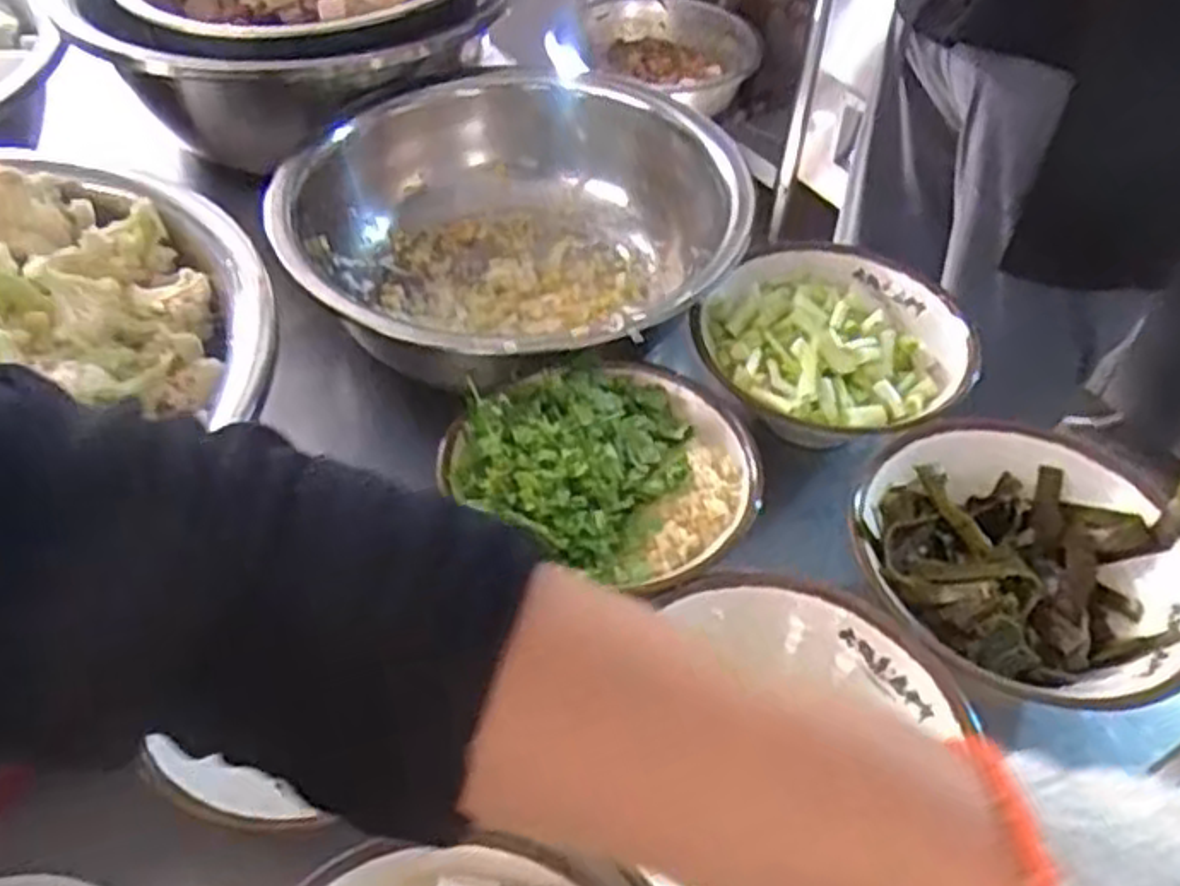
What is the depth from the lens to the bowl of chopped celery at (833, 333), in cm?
70.5
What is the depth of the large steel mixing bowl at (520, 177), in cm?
79.1
